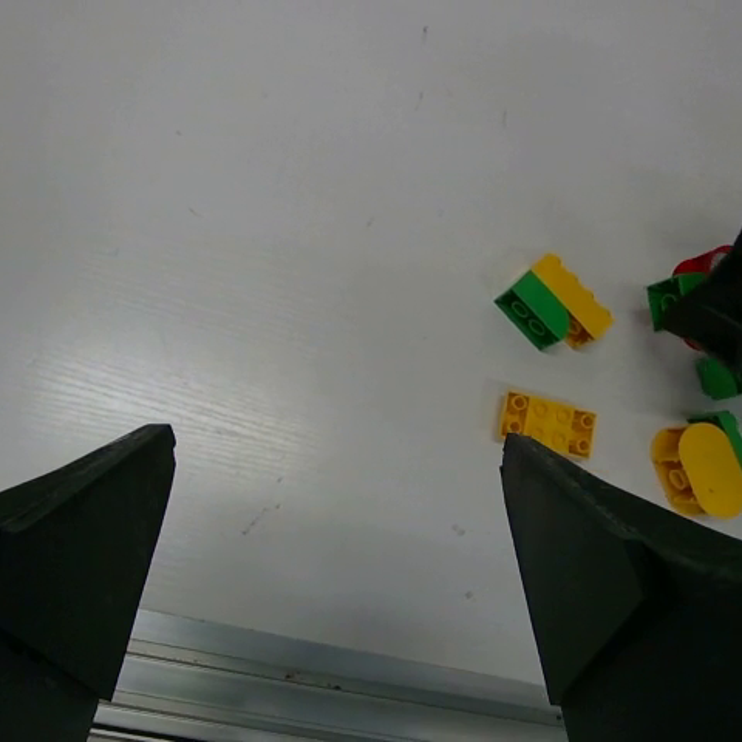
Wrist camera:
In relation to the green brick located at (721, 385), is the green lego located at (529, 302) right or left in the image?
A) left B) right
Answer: A)
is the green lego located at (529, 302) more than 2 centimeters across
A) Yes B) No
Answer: A)
